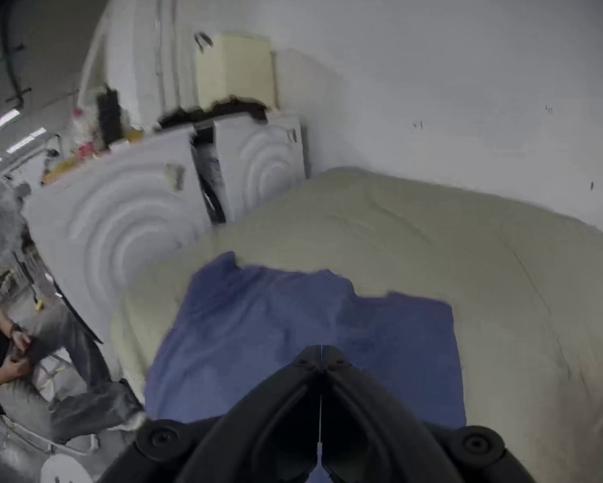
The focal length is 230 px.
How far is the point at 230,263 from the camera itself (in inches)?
14.54

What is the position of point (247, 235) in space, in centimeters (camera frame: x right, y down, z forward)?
(-10.7, -1.3, 44.4)

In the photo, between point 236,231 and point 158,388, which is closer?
point 158,388

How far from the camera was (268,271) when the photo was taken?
34.7cm

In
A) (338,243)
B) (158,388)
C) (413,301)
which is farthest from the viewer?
(338,243)

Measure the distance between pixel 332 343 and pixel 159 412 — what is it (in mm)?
221

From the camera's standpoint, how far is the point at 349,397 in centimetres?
6.6

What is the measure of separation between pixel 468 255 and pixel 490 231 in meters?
0.135

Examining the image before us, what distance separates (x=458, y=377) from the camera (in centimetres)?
18.2

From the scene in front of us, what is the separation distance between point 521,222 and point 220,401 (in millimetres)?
748

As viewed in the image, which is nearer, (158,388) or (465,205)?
(158,388)

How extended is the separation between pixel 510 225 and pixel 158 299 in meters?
0.780

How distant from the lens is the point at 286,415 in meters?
0.063

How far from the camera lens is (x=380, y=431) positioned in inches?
1.85

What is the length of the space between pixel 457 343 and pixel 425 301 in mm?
74

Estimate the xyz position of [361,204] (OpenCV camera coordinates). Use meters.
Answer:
(0.138, -0.086, 0.507)

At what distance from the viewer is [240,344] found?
0.250m

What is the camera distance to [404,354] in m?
0.222

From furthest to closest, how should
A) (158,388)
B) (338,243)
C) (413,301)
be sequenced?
1. (338,243)
2. (413,301)
3. (158,388)

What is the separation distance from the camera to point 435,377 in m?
0.191

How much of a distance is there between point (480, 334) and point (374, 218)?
303mm

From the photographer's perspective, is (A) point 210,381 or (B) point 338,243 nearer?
(A) point 210,381

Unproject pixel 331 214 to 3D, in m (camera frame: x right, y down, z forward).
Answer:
(0.063, -0.058, 0.480)
